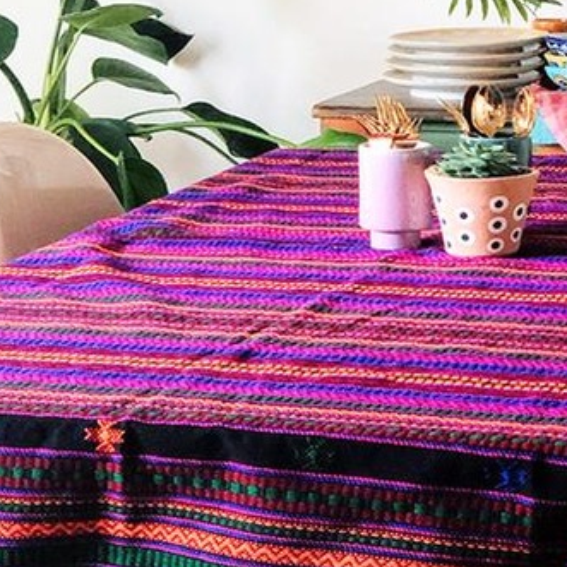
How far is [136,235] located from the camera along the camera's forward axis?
2750mm

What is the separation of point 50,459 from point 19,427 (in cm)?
4

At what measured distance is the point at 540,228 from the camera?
2800 millimetres

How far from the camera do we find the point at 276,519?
182cm

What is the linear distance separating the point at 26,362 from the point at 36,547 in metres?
0.26

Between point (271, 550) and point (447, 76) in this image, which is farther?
point (447, 76)

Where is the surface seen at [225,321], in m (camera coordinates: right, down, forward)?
(-0.06, 0.04, 2.26)

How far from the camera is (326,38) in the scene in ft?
15.0

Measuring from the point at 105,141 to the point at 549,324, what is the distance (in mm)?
2282

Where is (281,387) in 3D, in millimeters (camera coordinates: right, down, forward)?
(-1, 94, 1972)

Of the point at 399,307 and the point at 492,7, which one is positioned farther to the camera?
the point at 492,7

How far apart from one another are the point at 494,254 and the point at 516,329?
0.39 metres

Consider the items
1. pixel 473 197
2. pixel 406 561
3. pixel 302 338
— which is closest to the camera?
pixel 406 561

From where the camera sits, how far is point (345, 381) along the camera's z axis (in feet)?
6.56

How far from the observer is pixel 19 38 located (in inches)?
188

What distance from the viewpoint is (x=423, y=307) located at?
7.60ft

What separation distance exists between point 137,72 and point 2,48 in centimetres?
46

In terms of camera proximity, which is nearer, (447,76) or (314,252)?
(314,252)

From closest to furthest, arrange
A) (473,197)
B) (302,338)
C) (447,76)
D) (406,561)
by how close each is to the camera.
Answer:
(406,561)
(302,338)
(473,197)
(447,76)

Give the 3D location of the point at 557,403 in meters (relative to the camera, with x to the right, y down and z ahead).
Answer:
(0.24, 0.11, 1.92)

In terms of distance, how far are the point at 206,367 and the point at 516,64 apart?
1.90 meters

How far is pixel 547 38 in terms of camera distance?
4.12 metres

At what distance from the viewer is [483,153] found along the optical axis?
2.57 meters
